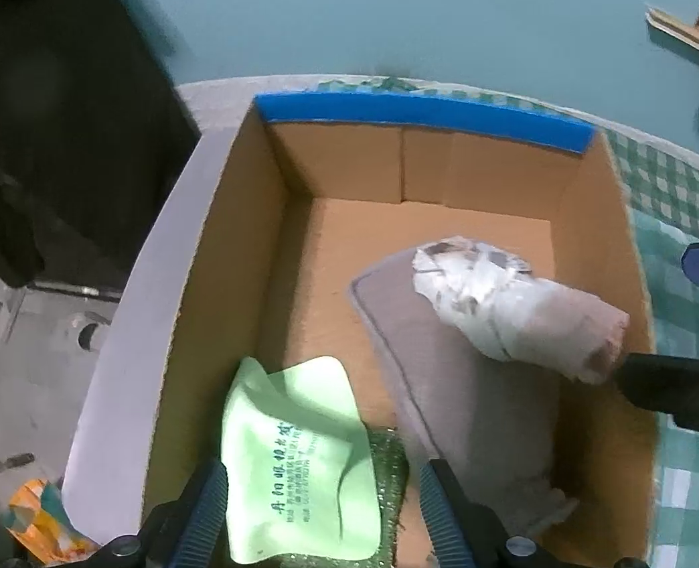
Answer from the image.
Query: Find the real distance, not the image one, between the green pouch seen at 297,464 and the cardboard box seen at 633,287. Give it in cm. Roughly is fine.
Result: Approx. 21 cm.
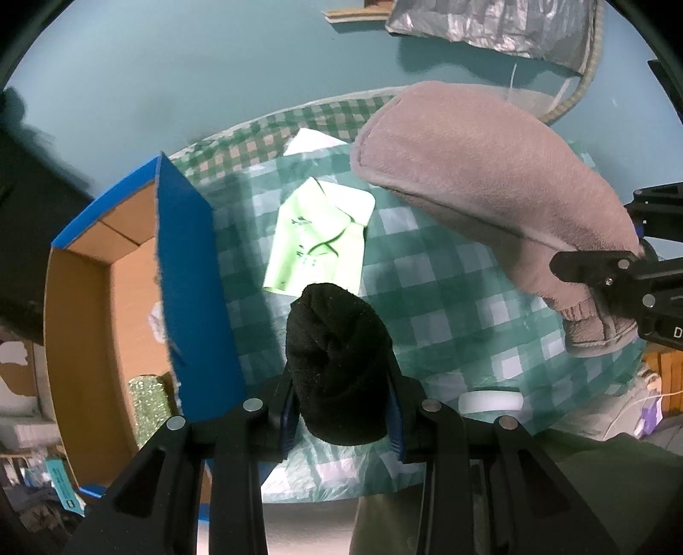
Query: Find the real distance, not the image one, between the cardboard box seen at 192,264 and the spot at pixel 365,201. Give it in cm. Roughly is fine.
Result: Approx. 19 cm.
